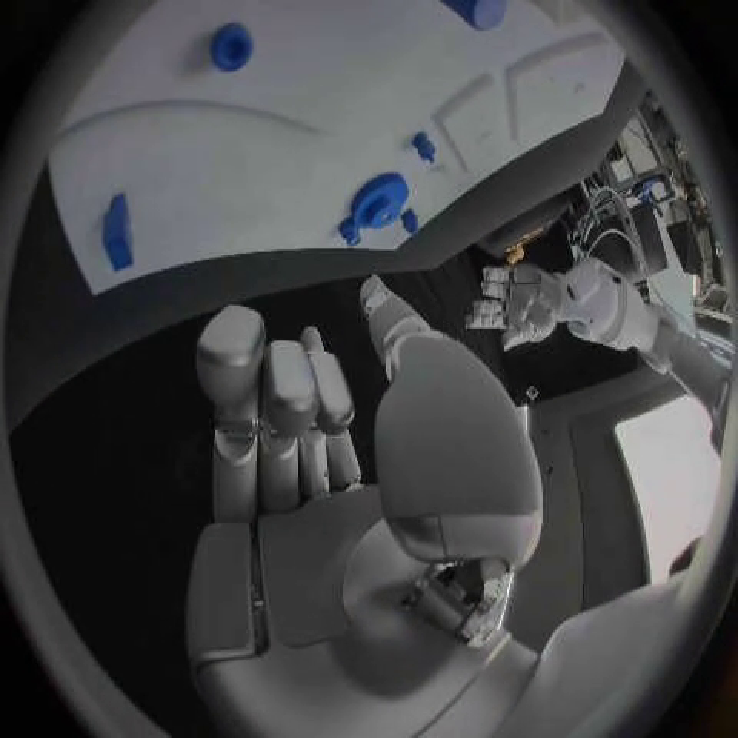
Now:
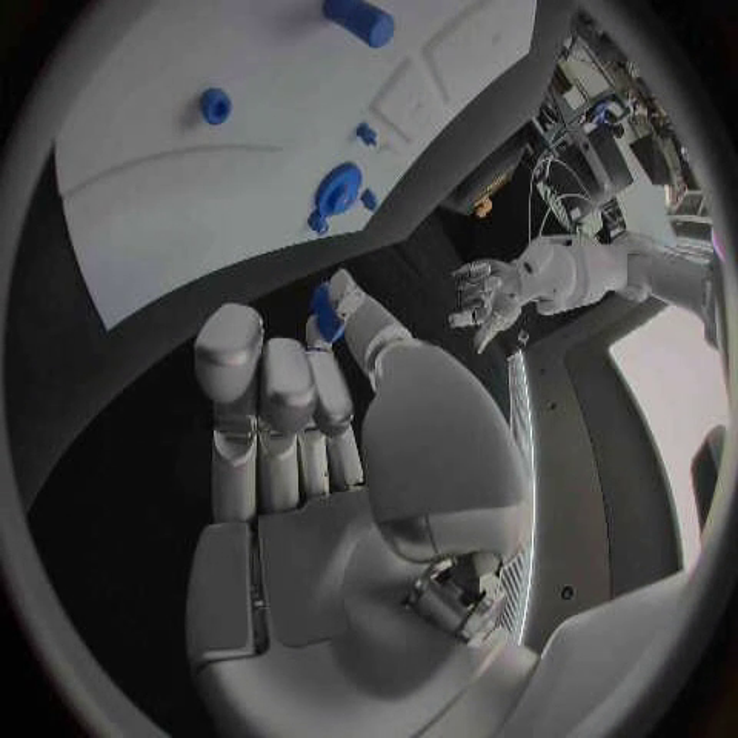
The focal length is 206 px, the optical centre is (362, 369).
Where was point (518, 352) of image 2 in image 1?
[525, 407]
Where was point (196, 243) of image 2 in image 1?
[199, 223]
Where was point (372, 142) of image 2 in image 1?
[429, 157]
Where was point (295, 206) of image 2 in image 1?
[326, 207]
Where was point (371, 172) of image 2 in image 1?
[418, 192]
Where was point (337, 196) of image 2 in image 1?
[377, 208]
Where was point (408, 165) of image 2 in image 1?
[457, 195]
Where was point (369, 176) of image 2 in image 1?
[416, 195]
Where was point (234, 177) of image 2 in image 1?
[254, 153]
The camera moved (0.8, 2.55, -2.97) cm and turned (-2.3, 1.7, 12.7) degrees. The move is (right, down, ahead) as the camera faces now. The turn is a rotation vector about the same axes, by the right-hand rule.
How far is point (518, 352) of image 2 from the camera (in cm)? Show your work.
Match in image 1: (525, 407)
Lens distortion: too large to triangulate
Estimated depth ~ 248.1 cm
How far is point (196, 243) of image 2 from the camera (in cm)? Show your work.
Match in image 1: (199, 223)
Lens distortion: too large to triangulate
Estimated depth ~ 12.1 cm
